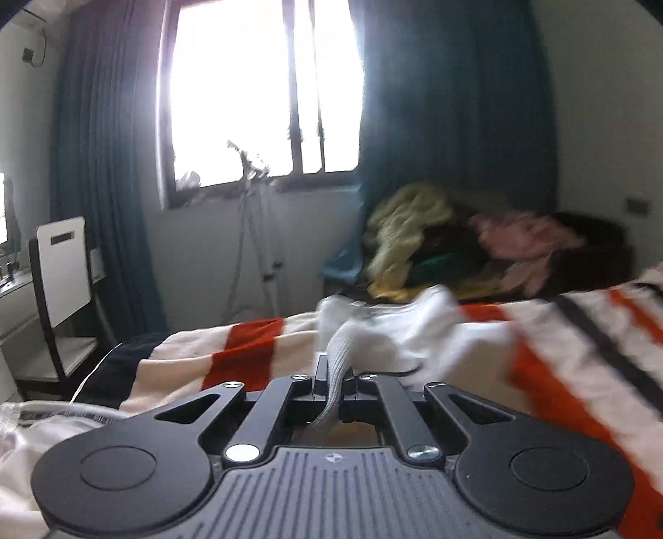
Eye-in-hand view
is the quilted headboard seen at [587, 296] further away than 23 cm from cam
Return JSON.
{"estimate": null}

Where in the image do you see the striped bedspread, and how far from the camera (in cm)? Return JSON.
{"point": [580, 352], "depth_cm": 38}

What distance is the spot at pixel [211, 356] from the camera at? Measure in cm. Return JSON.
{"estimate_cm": 42}

